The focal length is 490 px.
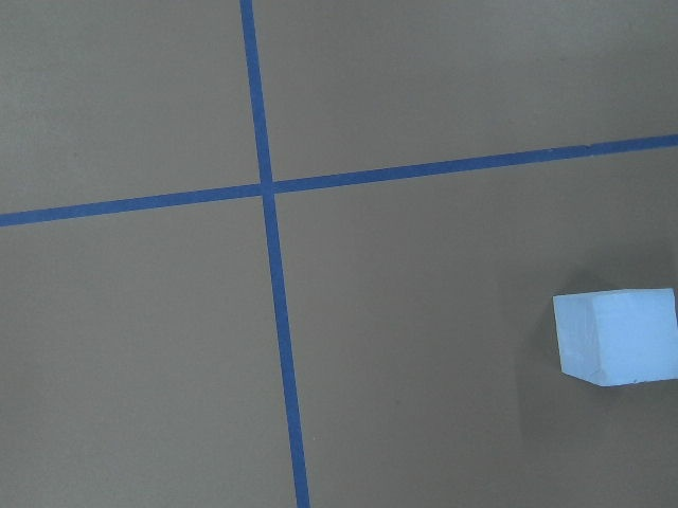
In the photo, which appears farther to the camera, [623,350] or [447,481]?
[447,481]

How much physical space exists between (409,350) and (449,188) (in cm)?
13.5

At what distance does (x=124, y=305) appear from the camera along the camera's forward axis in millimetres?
391

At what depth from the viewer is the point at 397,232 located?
399mm

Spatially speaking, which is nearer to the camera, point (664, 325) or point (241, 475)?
point (664, 325)

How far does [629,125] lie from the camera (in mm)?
408

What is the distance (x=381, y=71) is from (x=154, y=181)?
20.7 centimetres

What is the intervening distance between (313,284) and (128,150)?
0.607ft

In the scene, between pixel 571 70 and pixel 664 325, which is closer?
pixel 664 325

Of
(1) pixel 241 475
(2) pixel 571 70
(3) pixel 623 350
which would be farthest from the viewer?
(2) pixel 571 70

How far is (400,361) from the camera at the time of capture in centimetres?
39.1

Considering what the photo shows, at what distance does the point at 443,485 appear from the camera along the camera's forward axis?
0.385 m

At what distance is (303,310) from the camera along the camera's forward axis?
0.393 metres

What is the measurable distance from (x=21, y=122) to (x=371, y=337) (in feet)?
1.096

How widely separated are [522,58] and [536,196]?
0.383ft

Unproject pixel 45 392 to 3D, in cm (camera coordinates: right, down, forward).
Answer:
(-23.1, 10.7, 38.5)

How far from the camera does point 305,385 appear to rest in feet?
1.276

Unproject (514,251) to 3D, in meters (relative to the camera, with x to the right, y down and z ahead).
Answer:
(0.142, -0.004, 0.399)

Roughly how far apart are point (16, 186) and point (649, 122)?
523 mm

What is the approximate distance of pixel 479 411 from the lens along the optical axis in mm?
390

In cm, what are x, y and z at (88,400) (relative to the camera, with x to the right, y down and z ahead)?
(-19.7, 11.4, 38.6)

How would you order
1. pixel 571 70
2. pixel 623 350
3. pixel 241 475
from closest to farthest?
pixel 623 350, pixel 241 475, pixel 571 70

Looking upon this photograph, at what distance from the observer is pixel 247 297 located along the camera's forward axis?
39.3cm
